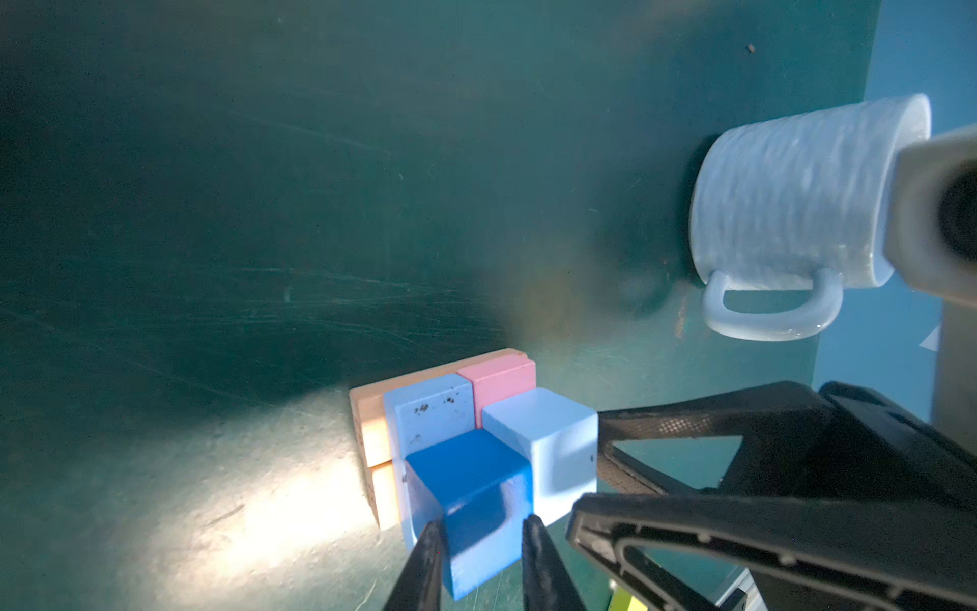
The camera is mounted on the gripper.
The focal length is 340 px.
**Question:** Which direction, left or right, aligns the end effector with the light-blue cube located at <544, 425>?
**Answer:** Pretty sure it's right.

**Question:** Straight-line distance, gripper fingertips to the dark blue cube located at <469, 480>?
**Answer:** 1.4 cm away.

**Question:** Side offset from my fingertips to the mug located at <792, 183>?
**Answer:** 16.7 cm right, roughly.

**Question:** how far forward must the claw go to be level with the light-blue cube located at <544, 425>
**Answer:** Roughly 2.7 cm.

